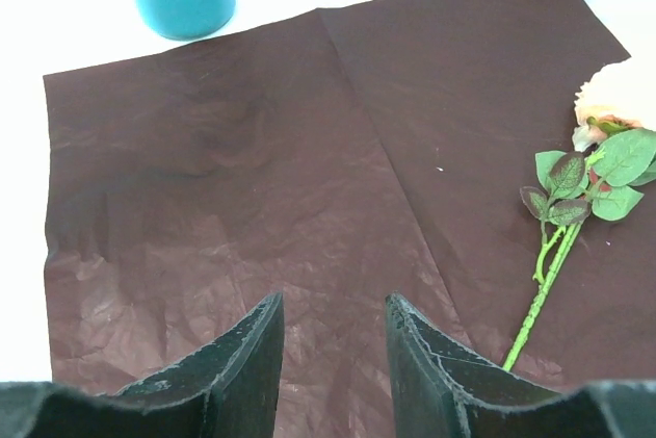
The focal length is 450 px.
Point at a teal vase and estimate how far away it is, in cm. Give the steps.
Position in the image: (182, 20)
Opposite edges: (143, 20), (228, 20)
Span in the image = 228 - 143 = 85 px
True span ≈ 7.9 cm
Distance = focal length × true span / span in the image = 450 × 7.9 / 85 = 41.8 cm
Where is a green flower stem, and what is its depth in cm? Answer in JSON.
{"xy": [574, 228], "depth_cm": 32.1}
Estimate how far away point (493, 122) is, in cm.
38.7
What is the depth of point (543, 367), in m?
0.293
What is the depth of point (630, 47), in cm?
43.1
